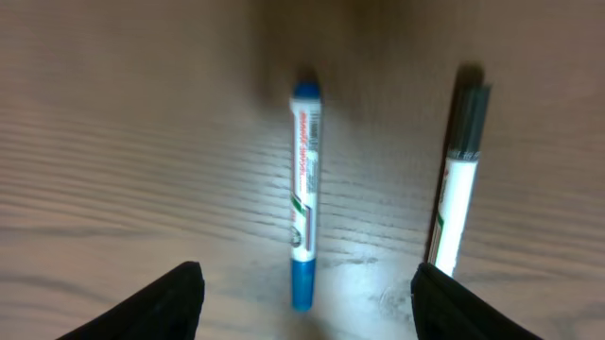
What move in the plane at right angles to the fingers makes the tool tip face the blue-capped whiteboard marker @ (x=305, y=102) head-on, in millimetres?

1 mm to the right and 36 mm up, then it's aligned.

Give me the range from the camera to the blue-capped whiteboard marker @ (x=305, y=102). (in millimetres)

Looks like 149 mm.

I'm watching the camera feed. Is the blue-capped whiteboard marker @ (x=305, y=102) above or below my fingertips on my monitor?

In the picture, the blue-capped whiteboard marker @ (x=305, y=102) is above the fingertips.

